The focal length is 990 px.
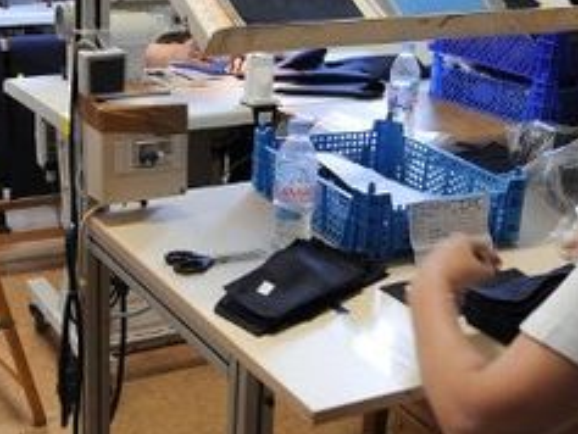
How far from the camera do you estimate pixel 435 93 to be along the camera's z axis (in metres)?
2.58

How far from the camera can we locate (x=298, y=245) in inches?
63.7

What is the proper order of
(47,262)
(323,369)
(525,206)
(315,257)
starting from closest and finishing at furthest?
(323,369)
(315,257)
(525,206)
(47,262)

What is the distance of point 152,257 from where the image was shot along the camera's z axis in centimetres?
161

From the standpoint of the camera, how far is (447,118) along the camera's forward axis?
2398mm

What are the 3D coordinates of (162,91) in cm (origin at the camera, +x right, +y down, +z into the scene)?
(-23, -23, 177)

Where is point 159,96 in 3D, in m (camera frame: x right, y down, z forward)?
(-0.23, -0.21, 1.72)

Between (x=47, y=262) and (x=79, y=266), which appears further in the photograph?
(x=47, y=262)

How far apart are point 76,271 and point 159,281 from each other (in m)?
0.36

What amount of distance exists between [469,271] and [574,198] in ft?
2.34

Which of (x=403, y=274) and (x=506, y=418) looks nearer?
(x=506, y=418)

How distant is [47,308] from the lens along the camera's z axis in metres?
2.98

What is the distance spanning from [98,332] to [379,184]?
596 millimetres

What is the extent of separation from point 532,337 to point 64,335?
116 centimetres

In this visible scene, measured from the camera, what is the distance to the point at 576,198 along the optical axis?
198cm

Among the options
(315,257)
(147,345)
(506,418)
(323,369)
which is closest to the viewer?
(506,418)

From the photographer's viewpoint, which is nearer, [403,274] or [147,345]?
[403,274]

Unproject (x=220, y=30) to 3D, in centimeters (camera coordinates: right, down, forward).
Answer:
(-11, -30, 161)

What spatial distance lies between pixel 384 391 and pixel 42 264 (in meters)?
2.51

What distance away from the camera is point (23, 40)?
10.5ft

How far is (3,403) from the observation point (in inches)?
102

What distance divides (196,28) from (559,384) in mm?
876

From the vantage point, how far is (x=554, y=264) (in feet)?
5.53
